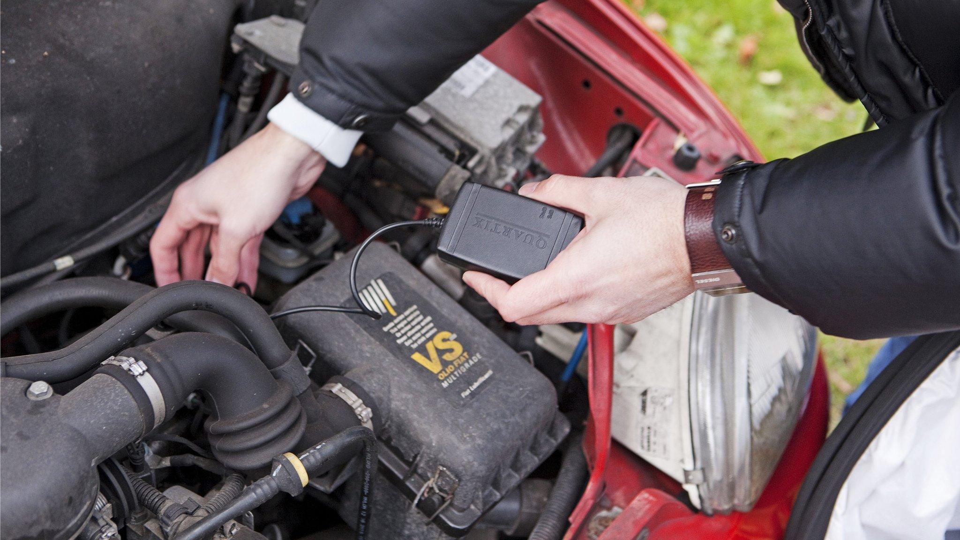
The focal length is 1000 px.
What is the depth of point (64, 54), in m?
0.680
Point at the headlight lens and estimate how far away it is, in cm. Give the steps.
Pixel: (744, 393)
Edge pixels: (729, 510), (755, 295)
Span in pixels = √((755 - 729)² + (510 - 295)²) = 217 px
Real span ≈ 16.1 cm
Distance from the camera = focal length · real span / span in pixels = 1000 · 16.1 / 217 = 74.2 cm
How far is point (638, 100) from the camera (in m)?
0.893
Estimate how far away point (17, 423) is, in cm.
50.7
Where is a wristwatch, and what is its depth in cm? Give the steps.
Pixel: (707, 243)
Edge pixels: (693, 183), (719, 295)
Span in pixels = √((719 - 693)² + (295 - 183)²) = 115 px
Real span ≈ 7.0 cm
Distance from the camera = focal length · real span / span in pixels = 1000 · 7.0 / 115 = 60.9 cm
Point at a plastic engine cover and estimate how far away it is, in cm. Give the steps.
Pixel: (427, 393)
Edge pixels: (335, 263), (499, 497)
Span in pixels = √((499 - 335)² + (497 - 263)²) = 286 px
Real span ≈ 19.5 cm
Distance from the camera = focal length · real span / span in pixels = 1000 · 19.5 / 286 = 68.2 cm
